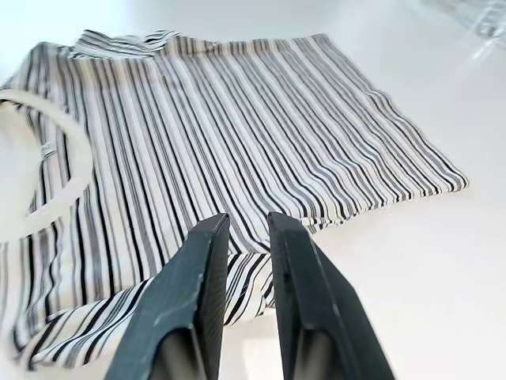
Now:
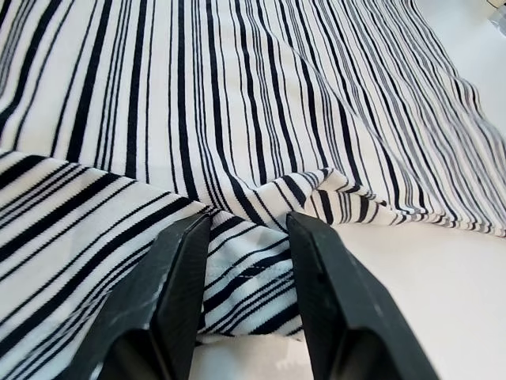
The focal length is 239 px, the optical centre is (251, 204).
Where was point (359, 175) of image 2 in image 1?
[258, 137]
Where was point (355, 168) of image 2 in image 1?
[255, 135]
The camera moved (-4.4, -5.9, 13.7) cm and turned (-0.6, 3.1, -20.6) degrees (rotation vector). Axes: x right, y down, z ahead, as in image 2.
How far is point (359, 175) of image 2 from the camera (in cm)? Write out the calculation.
Same point in image 1: (258, 137)
Lens distortion: small
Without the rotation = (258, 137) rotated by (0.6, -3.1, 20.6) degrees = (269, 139)
Disparity in x = 269 − 359 = -90 px
Pixels from centre = 269 − 251 = 18 px
Depth = (focal length × move right − pixels from centre × move ahead) / disparity = (239 × (-4.4) − 18 × 13.7) / (-90) = (-1051.6 − 246.6) / (-90) = -1298.2 / (-90) = 14.4 cm
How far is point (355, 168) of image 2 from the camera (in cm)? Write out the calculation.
Same point in image 1: (255, 135)
Lens distortion: small
Without the rotation = (255, 135) rotated by (0.6, -3.1, 20.6) degrees = (267, 136)
Disparity in x = 267 − 355 = -88 px
Pixels from centre = 267 − 251 = 16 px
Depth = (focal length × move right − pixels from centre × move ahead) / disparity = (239 × (-4.4) − 16 × 13.7) / (-88) = (-1051.6 − 219.2) / (-88) = -1270.8 / (-88) = 14.4 cm
